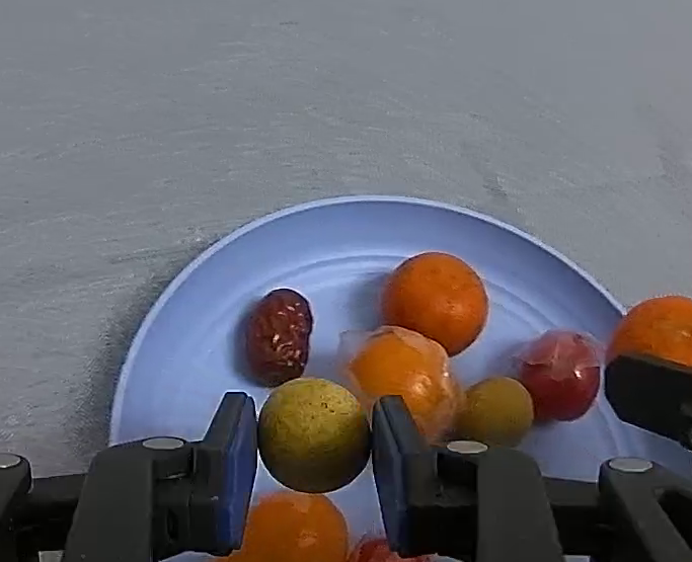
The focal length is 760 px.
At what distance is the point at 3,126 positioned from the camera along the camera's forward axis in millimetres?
293

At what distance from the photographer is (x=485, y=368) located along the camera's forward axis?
0.916 ft

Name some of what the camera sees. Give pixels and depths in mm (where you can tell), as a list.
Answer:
- smaller green fruit [498, 411]: 248 mm
- yellow-green round fruit [313, 431]: 143 mm
- dark red date [281, 338]: 251 mm
- red fruit [559, 374]: 261 mm
- light blue plate [179, 323]: 243 mm
- wrapped orange fruit [404, 379]

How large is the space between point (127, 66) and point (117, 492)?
0.282 meters

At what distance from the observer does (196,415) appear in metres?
0.239

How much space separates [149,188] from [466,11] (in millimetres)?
232

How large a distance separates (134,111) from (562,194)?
0.664ft

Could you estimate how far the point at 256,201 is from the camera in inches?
11.94

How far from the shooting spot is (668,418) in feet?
0.565

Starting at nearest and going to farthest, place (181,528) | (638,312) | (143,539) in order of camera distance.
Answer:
(143,539) < (181,528) < (638,312)

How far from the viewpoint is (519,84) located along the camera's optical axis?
393mm

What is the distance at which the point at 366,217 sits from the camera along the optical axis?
0.928 ft

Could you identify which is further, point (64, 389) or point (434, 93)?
point (434, 93)

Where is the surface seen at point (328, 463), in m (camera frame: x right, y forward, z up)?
(-0.003, 0.143, -0.035)

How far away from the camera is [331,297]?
0.909 feet

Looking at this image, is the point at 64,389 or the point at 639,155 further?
the point at 639,155

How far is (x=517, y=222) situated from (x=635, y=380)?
0.157 m

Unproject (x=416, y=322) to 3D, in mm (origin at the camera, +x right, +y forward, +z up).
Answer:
(24, 260, -14)
